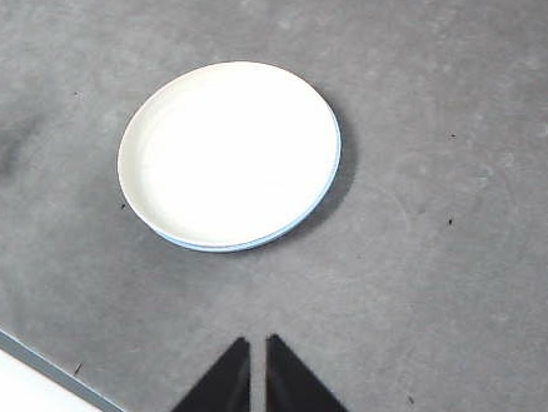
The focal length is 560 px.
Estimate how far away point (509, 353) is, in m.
0.399
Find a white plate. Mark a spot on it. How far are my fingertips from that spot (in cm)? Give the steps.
Where the fingertips would meet: pixel (259, 355), depth ~ 12.3 cm
White plate: pixel (229, 153), depth ~ 53.1 cm
Forward = object depth - fingertip depth = 53.1 - 12.3 = 40.8 cm
Right of the fingertips ~ -2.5 cm
Down from the fingertips ~ -9.2 cm
Distance = sqrt(forward**2 + right**2 + down**2) = sqrt(40.8**2 + (-2.5)**2 + (-9.2)**2) = 41.9 cm
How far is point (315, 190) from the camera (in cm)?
48.6
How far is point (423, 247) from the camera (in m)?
0.453
